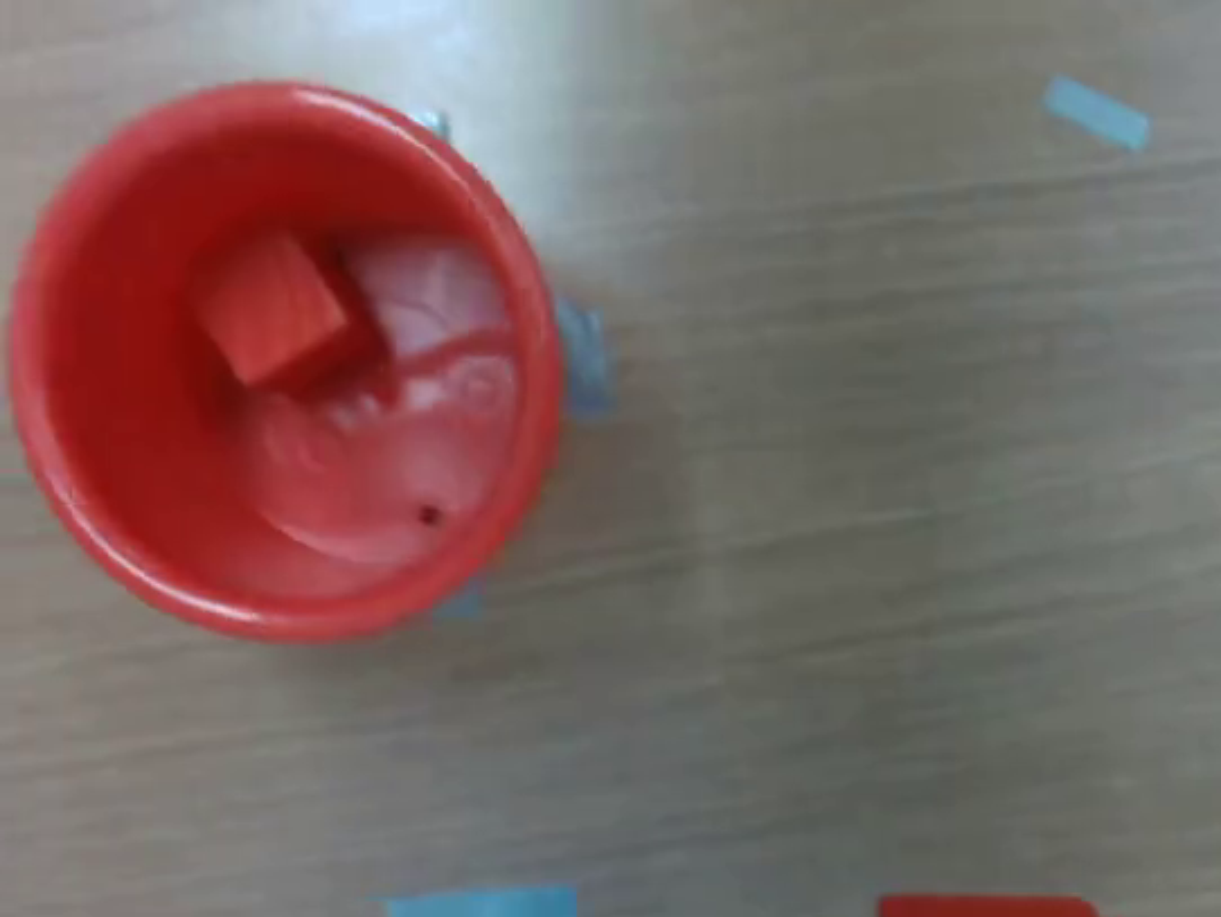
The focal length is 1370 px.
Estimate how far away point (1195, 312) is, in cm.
30.9
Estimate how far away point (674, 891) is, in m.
0.321
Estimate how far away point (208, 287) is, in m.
0.277
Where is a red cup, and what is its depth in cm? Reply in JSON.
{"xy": [312, 508], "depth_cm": 30.7}
